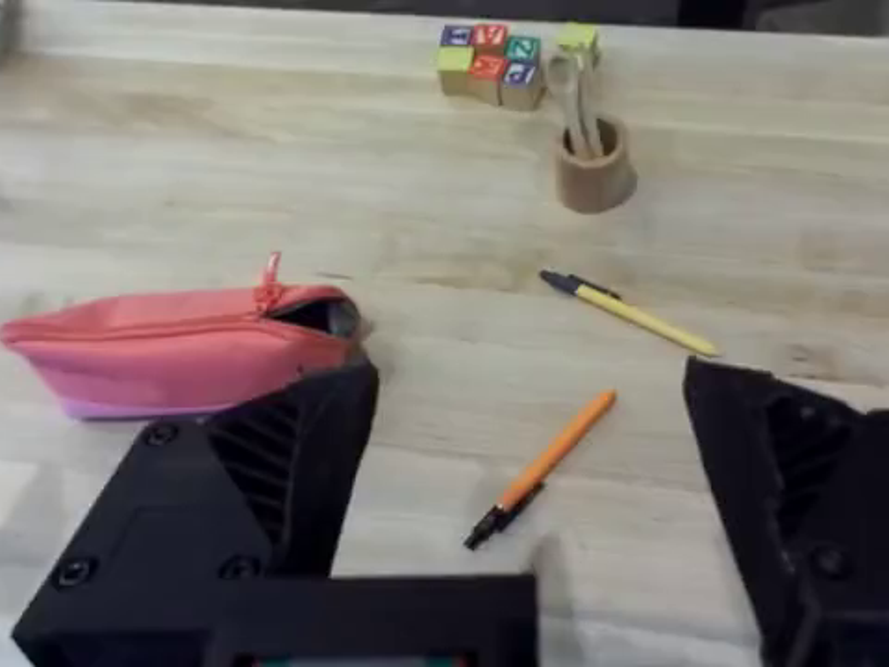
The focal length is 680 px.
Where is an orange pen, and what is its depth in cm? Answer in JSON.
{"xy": [525, 488], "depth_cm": 44.8}
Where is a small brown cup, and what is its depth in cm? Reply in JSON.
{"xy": [595, 182], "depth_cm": 52.5}
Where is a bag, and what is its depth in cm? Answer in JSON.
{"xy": [178, 352], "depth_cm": 43.8}
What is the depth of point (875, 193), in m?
0.55
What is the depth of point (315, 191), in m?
0.59
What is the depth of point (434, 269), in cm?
54.3
